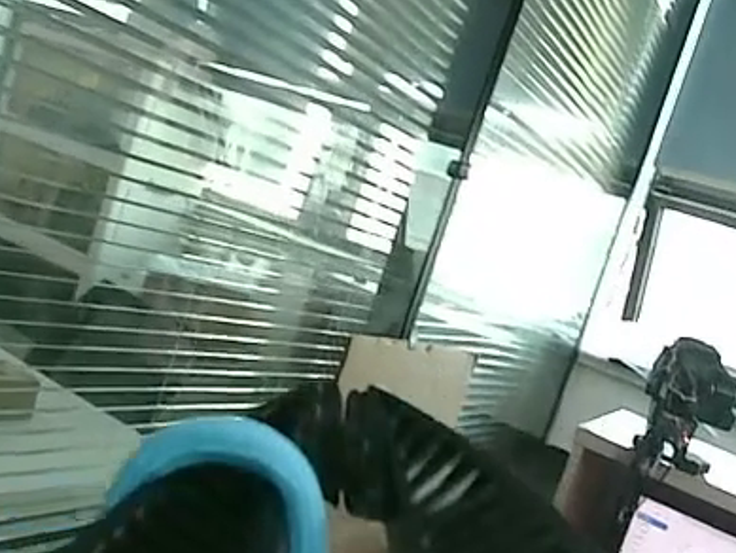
Check which of the point at [562, 267] and the point at [407, 137] is farther from the camera.
The point at [562, 267].
which is deeper the point at [379, 120] or the point at [241, 188]
The point at [379, 120].
So how far away from us is the point at [543, 57] in this picture?
~1.82 m.
How far away from the viewer does the point at [184, 303] sit?
~1.16 m.
What's the range from the camera to the point at [148, 281]?
~1.10 m.
